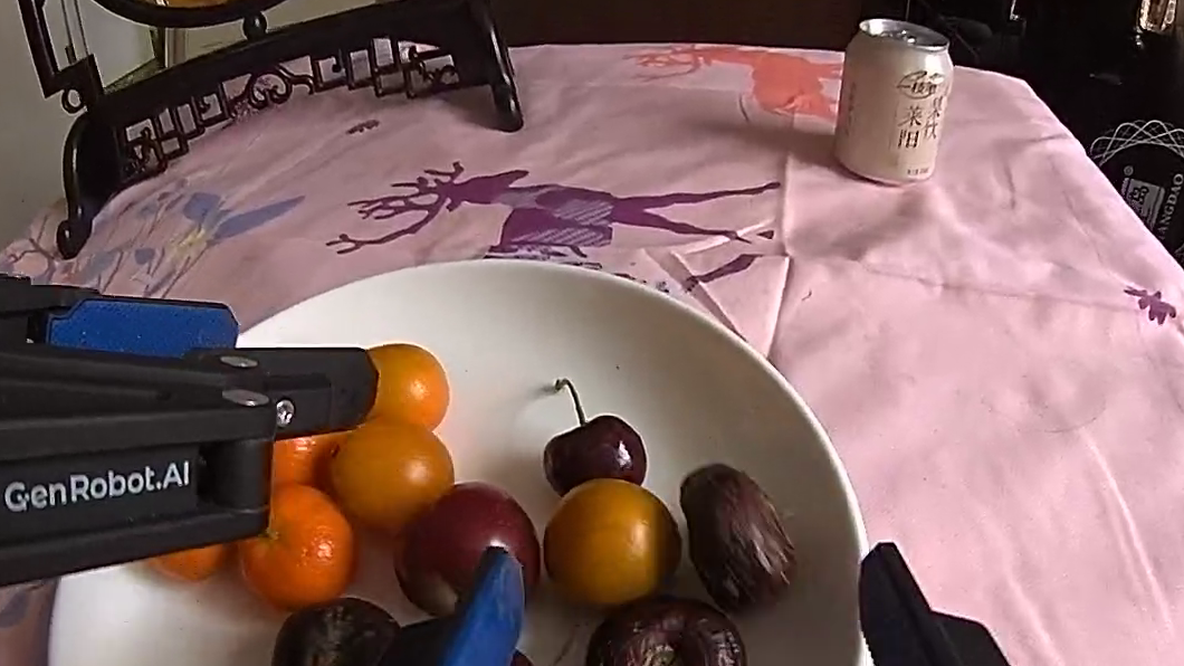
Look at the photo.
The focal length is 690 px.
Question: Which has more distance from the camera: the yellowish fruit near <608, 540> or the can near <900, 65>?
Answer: The can

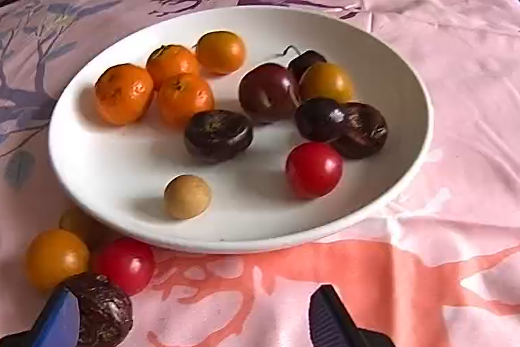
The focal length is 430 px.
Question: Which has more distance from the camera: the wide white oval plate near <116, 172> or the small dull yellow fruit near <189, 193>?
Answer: The wide white oval plate

